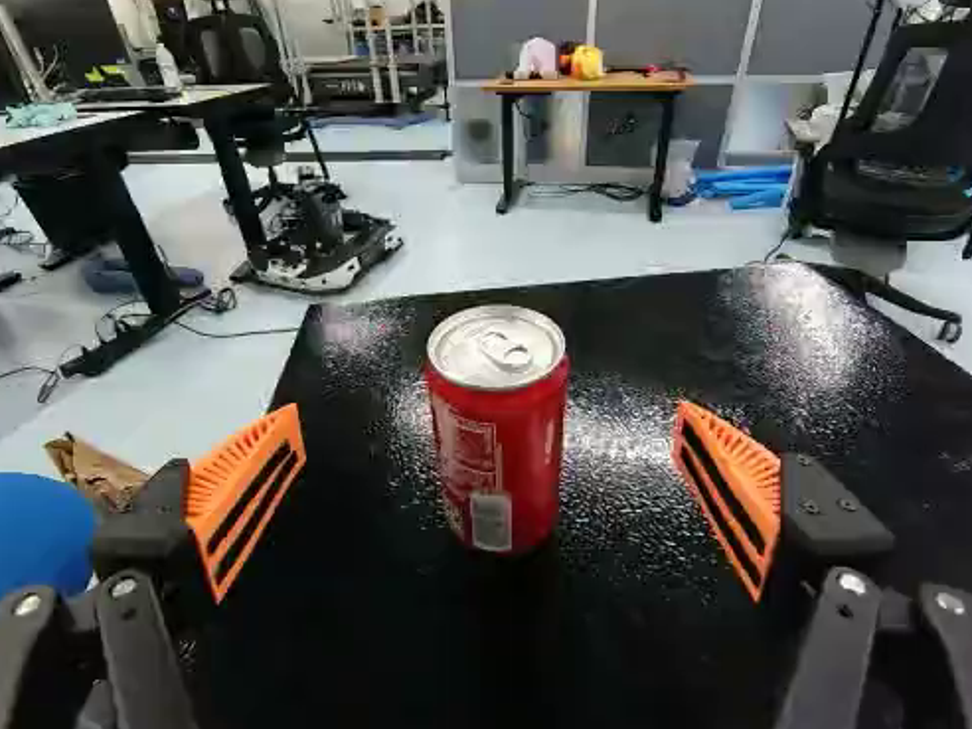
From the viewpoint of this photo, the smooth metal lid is 187 millimetres away.
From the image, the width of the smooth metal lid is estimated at 54 millimetres.
